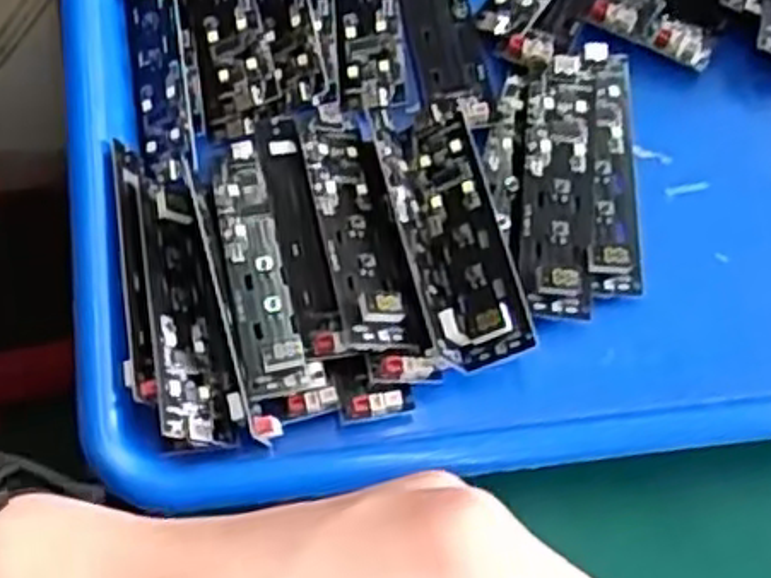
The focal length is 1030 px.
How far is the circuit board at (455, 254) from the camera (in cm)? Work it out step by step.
Edge pixels: (416, 113), (497, 361)
Actual size ≈ 8.3 cm
Size in pixels = √((497 - 416)² + (361 - 113)²) = 261 px
Distance from the camera = focal length · actual size / size in pixels = 1030 · 8.3 / 261 = 32.8 cm
